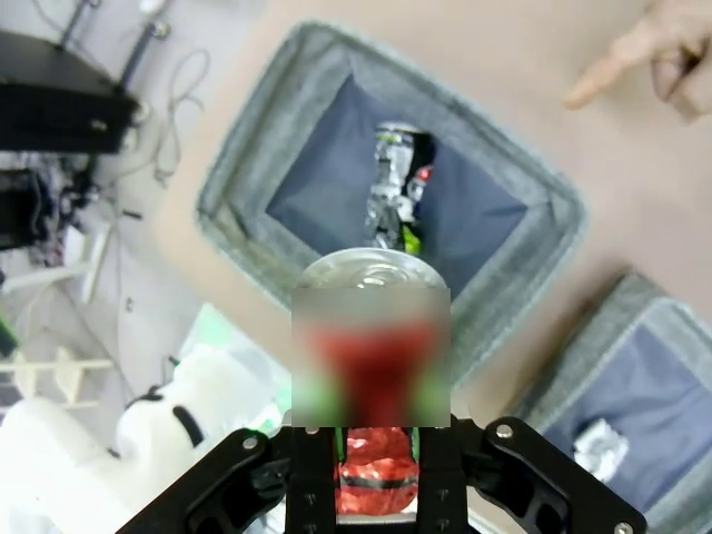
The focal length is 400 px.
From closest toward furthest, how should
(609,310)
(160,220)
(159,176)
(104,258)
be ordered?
(609,310) → (160,220) → (159,176) → (104,258)

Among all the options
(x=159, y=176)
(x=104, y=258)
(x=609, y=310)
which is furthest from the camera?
(x=104, y=258)

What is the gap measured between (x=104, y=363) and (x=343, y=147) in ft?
6.56

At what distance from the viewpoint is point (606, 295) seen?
31.5cm

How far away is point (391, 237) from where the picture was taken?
13.32 inches

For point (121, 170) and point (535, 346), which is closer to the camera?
point (535, 346)

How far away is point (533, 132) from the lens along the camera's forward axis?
1.071 feet

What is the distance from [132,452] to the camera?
38.2 cm

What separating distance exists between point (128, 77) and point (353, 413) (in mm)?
1932

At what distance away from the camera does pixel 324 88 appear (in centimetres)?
36.7

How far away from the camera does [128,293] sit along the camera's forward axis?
5.578ft

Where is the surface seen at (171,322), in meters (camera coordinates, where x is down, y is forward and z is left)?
(0.183, 1.633, 0.777)

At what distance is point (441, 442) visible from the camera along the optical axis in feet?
0.33

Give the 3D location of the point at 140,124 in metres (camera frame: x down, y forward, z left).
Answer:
(-0.672, 1.511, 0.917)

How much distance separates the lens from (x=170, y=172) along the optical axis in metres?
1.51

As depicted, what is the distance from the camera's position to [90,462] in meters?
0.32

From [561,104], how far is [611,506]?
0.35m

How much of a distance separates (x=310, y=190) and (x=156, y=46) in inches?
64.07

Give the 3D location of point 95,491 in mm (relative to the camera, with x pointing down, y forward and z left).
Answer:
(205, 300, 250)

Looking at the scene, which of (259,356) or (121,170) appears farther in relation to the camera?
(121,170)

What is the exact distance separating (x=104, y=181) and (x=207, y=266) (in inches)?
63.96

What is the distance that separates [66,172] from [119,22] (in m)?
0.83

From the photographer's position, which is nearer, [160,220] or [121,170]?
[160,220]
